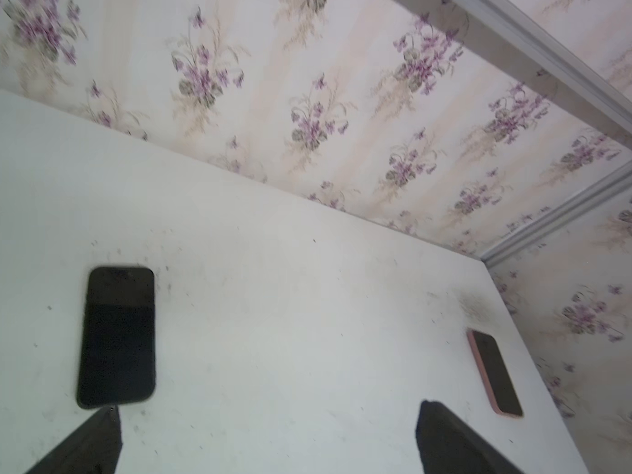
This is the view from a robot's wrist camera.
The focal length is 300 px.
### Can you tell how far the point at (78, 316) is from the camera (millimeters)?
304

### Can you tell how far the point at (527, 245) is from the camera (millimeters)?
911

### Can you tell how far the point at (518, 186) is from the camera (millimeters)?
796

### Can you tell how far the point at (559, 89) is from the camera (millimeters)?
629

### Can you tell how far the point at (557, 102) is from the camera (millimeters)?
647

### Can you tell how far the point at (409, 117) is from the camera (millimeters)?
621

